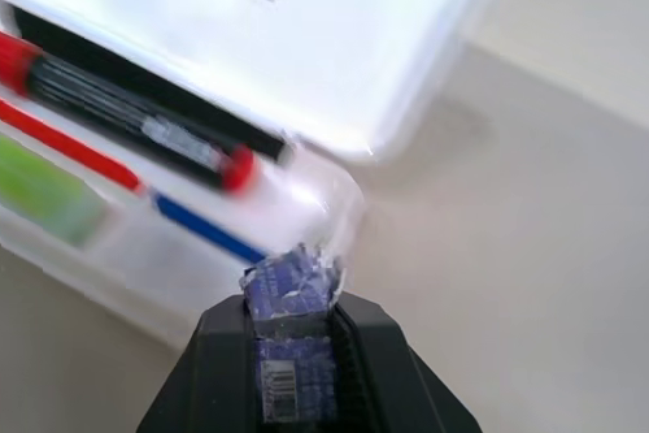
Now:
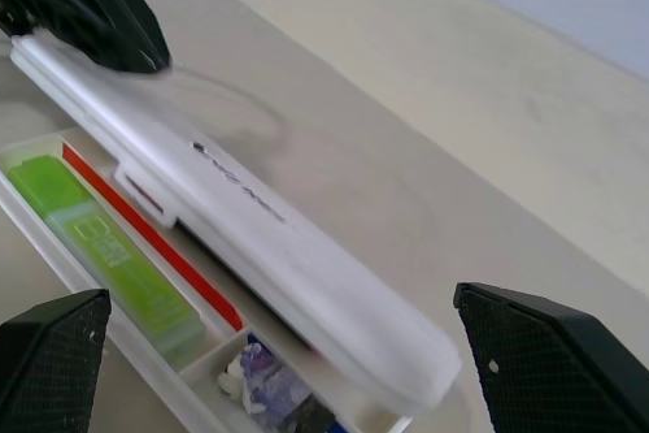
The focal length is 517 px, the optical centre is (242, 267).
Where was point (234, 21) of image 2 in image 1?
out of view
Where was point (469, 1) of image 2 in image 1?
out of view
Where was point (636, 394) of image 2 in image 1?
on the gripper
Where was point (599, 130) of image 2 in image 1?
out of view
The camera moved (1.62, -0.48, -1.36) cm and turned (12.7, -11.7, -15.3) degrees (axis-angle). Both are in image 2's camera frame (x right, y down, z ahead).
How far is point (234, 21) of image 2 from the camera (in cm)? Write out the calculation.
Match in image 1: out of view, so can't triangulate
Estimated depth ≈ 38.5 cm
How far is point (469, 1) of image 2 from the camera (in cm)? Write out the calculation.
Match in image 1: out of view, so can't triangulate
Estimated depth ≈ 51.9 cm
